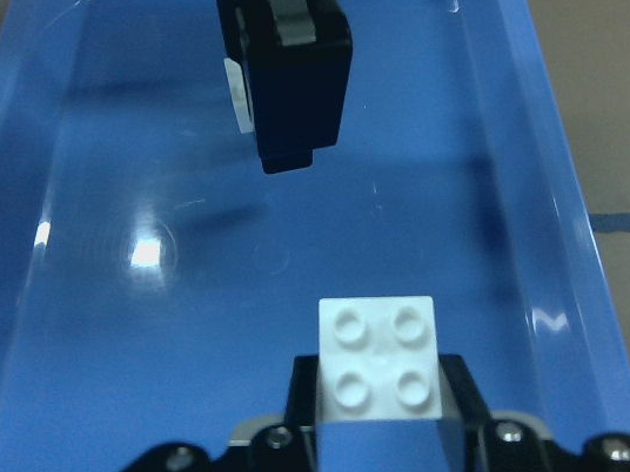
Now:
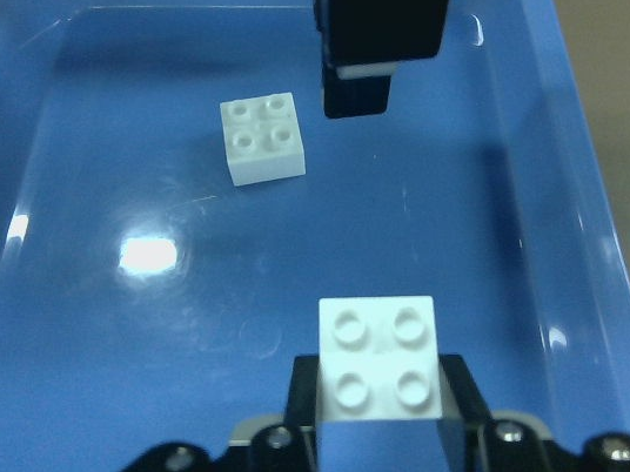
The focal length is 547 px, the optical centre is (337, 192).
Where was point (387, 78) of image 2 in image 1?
moved
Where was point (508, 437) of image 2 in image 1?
on the gripper
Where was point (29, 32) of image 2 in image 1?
[53, 12]
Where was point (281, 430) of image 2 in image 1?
on the gripper
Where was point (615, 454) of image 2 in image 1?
on the gripper
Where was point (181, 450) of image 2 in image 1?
on the gripper
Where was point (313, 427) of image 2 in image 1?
on the gripper
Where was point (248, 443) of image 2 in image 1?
on the gripper
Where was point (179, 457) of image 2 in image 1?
on the gripper
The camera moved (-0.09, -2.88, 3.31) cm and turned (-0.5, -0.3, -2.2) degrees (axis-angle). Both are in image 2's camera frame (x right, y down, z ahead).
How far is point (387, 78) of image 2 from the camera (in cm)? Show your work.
In image 1: it moved, so can't triangulate
Depth by eye ≈ 13.4 cm
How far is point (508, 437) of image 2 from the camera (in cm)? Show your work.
In image 1: it moves with the camera, so can't triangulate
Depth by eye ≈ 11.1 cm
